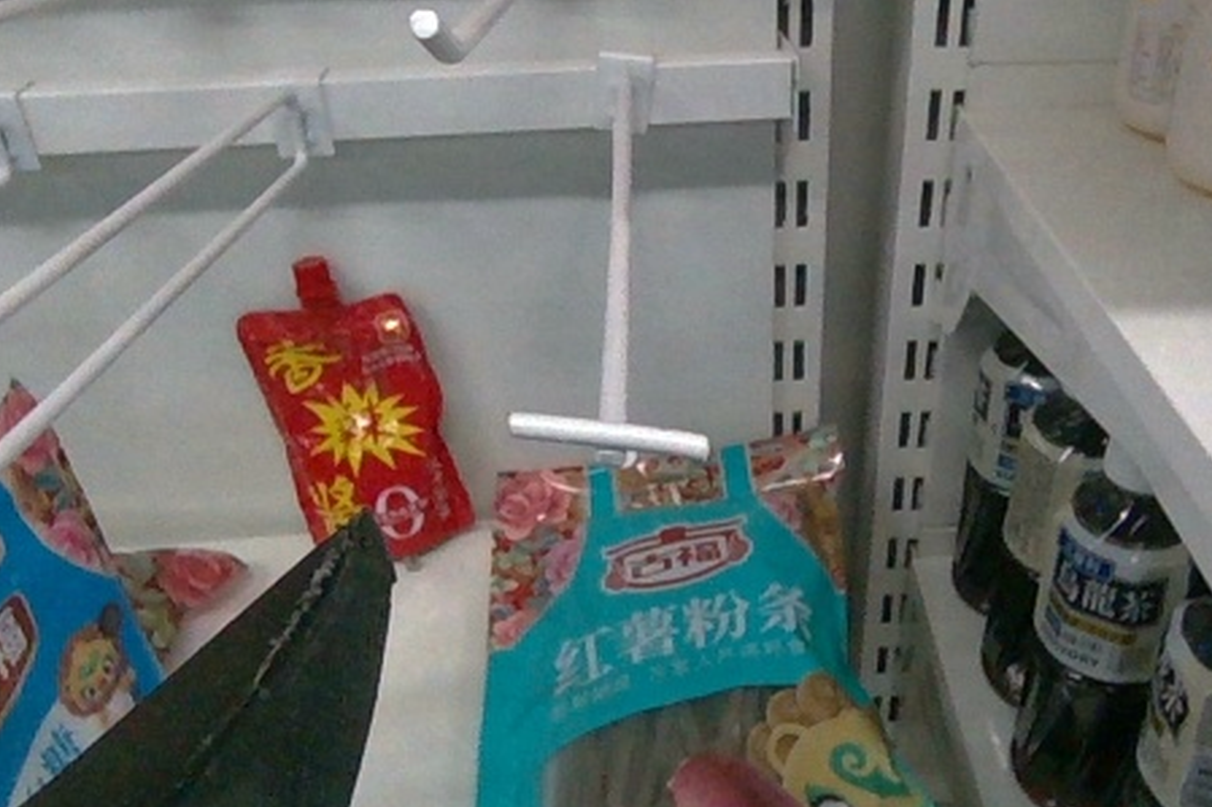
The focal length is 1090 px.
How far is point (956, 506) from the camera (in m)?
0.675
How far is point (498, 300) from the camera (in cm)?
56.5
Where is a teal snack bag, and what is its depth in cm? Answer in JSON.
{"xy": [692, 775], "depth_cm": 42.2}
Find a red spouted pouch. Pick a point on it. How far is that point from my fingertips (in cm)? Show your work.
Where the fingertips would meet: pixel (829, 569), depth ≈ 10.0 cm
Red spouted pouch: pixel (349, 384), depth ≈ 56.5 cm
Forward = object depth - fingertip depth = 56.5 - 10.0 = 46.5 cm
Right of the fingertips ≈ -20.9 cm
Down from the fingertips ≈ 0.9 cm
Straight-line distance = sqrt(forward^2 + right^2 + down^2) = sqrt(46.5^2 + (-20.9)^2 + 0.9^2) = 51.0 cm
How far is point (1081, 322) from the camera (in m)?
0.384
